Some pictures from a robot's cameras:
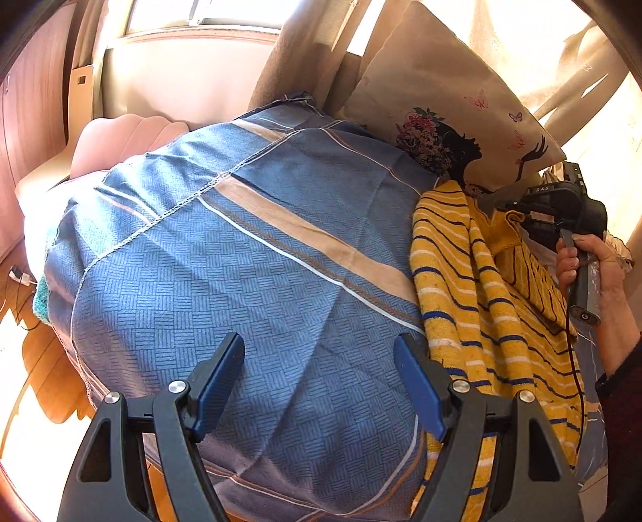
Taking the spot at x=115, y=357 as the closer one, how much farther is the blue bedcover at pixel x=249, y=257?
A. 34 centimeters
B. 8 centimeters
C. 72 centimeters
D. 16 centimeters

B.

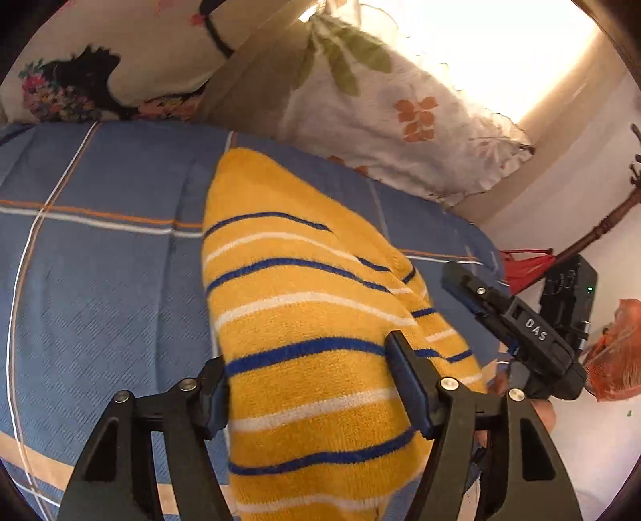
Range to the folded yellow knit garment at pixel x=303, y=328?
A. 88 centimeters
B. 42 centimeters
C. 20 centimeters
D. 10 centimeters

D.

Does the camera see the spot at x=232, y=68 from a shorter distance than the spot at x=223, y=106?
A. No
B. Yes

B.

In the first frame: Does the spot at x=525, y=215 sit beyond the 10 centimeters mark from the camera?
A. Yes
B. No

A.

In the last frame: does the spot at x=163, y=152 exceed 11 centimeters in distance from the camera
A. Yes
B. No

A.

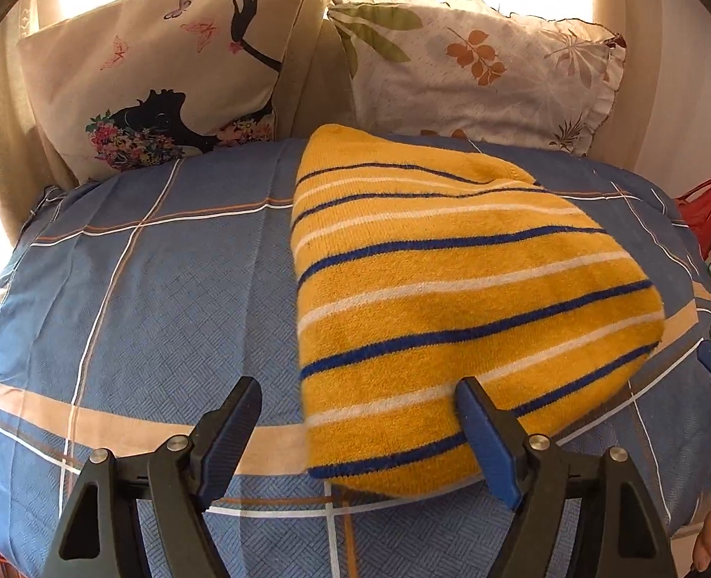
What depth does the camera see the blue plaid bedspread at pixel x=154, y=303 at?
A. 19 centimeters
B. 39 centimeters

A.

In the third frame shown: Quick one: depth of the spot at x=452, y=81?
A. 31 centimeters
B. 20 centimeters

A.

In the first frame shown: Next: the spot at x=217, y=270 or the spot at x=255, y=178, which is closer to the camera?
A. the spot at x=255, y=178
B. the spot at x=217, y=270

B.

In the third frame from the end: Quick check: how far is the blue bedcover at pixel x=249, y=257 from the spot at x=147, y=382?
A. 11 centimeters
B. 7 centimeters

A.

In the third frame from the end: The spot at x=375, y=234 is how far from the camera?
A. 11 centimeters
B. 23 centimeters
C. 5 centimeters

B.

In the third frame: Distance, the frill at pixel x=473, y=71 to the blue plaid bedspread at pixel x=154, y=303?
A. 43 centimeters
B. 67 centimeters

A.

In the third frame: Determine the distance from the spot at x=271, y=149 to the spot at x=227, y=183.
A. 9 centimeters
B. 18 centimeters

A.

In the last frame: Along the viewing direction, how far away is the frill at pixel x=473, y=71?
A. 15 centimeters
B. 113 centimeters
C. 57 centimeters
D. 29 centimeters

D.

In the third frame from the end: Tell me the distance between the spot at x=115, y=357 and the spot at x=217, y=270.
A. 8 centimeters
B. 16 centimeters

A.

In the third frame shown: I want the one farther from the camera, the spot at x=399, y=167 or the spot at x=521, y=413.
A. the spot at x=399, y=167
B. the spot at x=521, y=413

A.

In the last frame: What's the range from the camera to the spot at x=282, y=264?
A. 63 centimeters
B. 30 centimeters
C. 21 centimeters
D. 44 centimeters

C.

